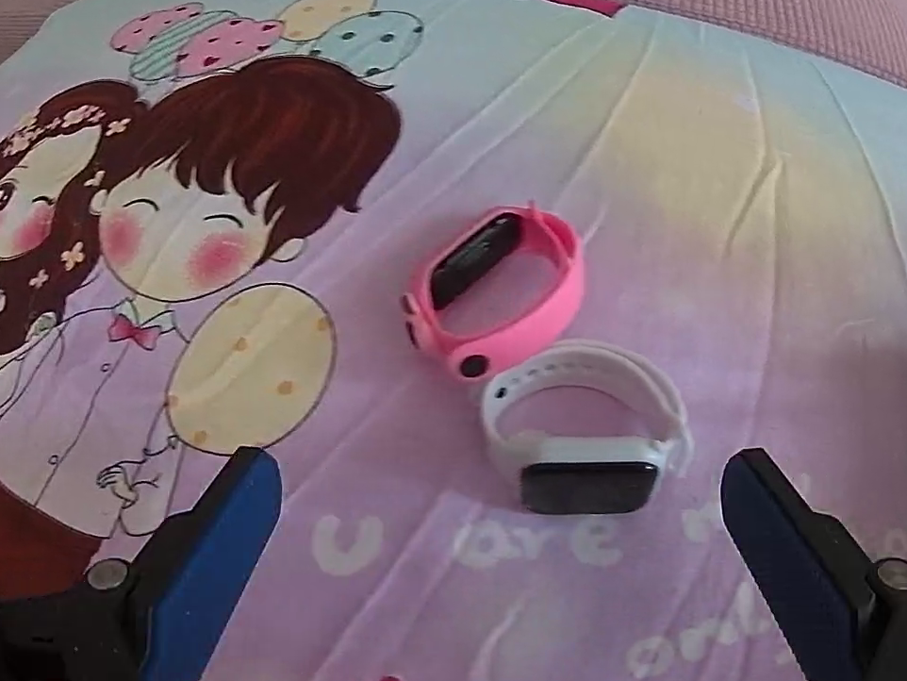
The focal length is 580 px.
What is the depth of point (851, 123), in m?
0.24
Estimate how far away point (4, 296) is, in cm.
19.8
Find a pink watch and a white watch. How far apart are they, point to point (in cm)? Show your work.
Pink watch: pixel (507, 231), depth ≈ 19.6 cm
White watch: pixel (559, 473), depth ≈ 14.0 cm
Offset in the image plane ≈ 6.8 cm
Depth offset = 19.6 - 14.0 = 5.6 cm
Distance = √(offset in the image plane² + depth offset²) = √(6.8² + 5.6²) = 8.8 cm
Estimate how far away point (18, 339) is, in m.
0.19
